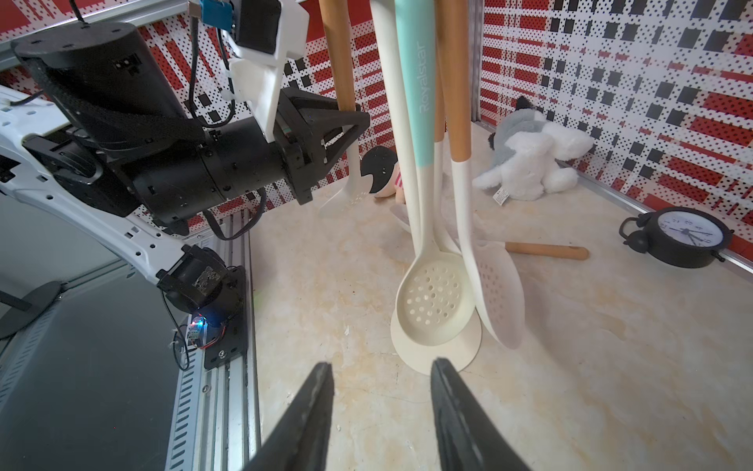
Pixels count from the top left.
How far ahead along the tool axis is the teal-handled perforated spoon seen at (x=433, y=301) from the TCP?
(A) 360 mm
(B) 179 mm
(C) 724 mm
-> B
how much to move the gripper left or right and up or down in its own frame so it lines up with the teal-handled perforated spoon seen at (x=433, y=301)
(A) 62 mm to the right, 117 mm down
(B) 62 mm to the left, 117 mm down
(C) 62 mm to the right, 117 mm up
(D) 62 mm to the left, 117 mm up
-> A
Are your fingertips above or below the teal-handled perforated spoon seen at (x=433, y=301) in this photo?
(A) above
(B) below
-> B
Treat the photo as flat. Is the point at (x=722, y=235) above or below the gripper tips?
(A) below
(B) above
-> B
